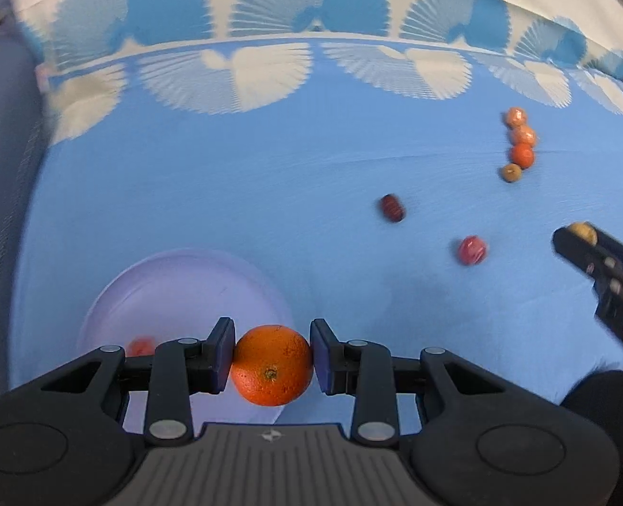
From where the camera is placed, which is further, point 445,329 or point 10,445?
point 445,329

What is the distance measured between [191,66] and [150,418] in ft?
1.839

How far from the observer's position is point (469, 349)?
1.080 feet

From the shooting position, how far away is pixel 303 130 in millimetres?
449

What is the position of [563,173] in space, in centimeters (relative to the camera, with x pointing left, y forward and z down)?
(-41.7, 46.1, -12.2)

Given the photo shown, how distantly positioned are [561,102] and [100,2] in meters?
0.867

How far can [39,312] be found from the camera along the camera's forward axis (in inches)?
11.53

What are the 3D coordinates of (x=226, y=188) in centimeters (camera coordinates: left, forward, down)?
(9.9, 39.8, -7.5)

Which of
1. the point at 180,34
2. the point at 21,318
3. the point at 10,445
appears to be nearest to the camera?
the point at 10,445

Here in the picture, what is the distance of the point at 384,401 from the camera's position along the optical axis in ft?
0.240

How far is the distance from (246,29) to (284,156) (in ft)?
0.852

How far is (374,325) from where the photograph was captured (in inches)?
13.21

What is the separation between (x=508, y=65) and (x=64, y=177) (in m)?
0.828

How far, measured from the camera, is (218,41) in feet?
1.606

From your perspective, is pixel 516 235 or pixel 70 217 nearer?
pixel 70 217

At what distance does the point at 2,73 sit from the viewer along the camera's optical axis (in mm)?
307

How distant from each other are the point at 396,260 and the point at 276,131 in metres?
0.227

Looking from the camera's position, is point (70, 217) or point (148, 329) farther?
point (70, 217)

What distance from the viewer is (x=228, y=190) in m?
0.398

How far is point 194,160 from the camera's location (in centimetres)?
41.4

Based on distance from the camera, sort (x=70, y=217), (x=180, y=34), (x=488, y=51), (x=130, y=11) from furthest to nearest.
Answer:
1. (x=488, y=51)
2. (x=180, y=34)
3. (x=130, y=11)
4. (x=70, y=217)

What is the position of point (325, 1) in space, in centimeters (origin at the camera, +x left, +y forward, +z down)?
(-3.5, 47.8, -41.4)

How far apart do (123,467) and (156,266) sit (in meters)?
0.304
